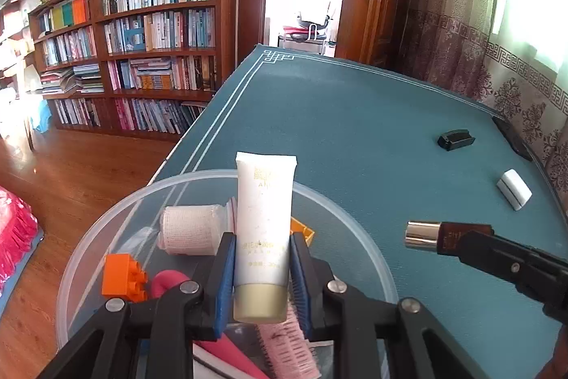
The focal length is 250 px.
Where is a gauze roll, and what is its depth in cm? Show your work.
Position in the image: (190, 230)
Edges: (196, 205), (196, 255)
Apparent size = 255 - 205 = 50 px
Real size: about 3.5 cm
Distance = focal length * real size / apparent size = 250 * 3.5 / 50 = 17.5 cm
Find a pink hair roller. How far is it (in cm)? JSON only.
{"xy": [291, 353], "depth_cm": 11.3}
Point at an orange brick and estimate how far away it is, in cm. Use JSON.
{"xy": [123, 278], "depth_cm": 13.0}
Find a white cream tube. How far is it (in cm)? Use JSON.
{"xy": [265, 219], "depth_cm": 11.5}
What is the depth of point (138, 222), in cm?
18.1
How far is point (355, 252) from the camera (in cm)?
16.3
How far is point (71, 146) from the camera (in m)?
1.409
